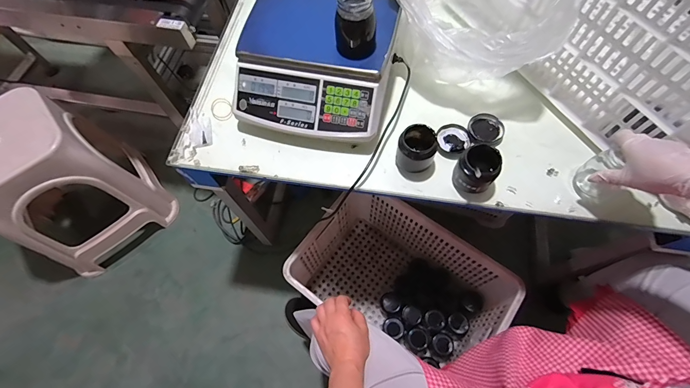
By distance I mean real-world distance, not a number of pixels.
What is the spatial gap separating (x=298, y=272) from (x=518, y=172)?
76.5 centimetres

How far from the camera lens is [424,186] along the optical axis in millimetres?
605

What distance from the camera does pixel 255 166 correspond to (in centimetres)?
62.7

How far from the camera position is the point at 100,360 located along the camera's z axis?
3.550ft

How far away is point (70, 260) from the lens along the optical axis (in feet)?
3.62

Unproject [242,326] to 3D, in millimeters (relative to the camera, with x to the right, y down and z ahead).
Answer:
(-339, 440, 1110)

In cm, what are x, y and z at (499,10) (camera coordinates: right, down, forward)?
(31.0, -36.9, 67.1)

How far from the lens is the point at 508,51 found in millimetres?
543

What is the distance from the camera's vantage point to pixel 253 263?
120.1 centimetres

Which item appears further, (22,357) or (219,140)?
(22,357)

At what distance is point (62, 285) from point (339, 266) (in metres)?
1.02

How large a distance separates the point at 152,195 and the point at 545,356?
124.0 cm

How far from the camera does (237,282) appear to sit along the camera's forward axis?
3.864ft

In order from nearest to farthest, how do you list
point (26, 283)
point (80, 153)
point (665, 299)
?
point (665, 299), point (80, 153), point (26, 283)

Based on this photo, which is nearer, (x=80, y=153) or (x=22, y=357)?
(x=80, y=153)

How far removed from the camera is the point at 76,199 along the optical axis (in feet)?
4.45

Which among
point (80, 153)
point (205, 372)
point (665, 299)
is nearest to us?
point (665, 299)

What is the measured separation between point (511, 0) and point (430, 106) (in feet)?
0.76

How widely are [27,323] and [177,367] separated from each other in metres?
0.60

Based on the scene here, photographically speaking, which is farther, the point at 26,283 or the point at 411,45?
the point at 26,283

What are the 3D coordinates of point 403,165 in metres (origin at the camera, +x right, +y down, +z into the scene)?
(0.107, -0.052, 0.615)

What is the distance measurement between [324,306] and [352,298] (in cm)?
51.5

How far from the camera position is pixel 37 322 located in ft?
3.84
